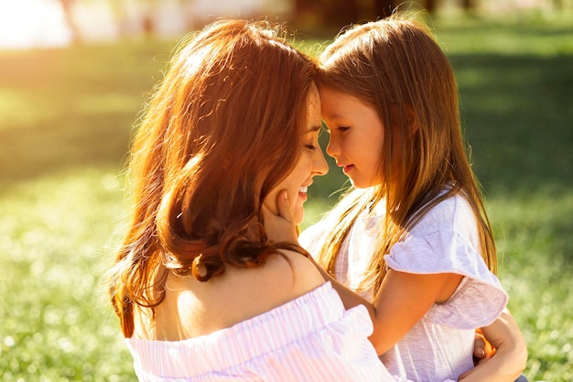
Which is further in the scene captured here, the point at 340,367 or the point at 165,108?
the point at 165,108

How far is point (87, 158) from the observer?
10617 mm

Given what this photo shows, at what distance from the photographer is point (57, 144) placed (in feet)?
38.2

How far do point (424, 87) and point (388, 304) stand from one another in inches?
27.0

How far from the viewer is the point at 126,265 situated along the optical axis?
2.40 m

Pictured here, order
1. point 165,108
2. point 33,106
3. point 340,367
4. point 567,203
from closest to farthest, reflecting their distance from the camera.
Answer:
point 340,367 < point 165,108 < point 567,203 < point 33,106

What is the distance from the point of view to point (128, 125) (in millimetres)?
12516

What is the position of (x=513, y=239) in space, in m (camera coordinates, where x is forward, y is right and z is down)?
(6.33, 1.69, 0.36)

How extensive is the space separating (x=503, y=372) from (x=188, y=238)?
118 cm

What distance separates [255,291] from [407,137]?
0.84 m

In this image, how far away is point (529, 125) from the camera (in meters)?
11.0

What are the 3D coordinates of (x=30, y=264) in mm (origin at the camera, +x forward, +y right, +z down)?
(6387, -1923, 550)

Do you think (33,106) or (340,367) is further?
(33,106)

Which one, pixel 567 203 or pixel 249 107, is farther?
pixel 567 203

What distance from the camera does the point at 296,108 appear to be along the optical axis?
2238mm

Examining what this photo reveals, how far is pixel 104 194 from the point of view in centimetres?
866

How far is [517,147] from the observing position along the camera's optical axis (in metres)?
9.81

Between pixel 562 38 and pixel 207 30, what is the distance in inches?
657

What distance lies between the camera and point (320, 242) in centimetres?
295

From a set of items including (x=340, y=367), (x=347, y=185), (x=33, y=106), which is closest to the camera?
(x=340, y=367)

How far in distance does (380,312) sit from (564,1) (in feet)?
105

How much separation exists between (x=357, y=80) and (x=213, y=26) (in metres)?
0.47

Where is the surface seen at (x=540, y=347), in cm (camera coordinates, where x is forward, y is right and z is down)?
(426, 127, 78)
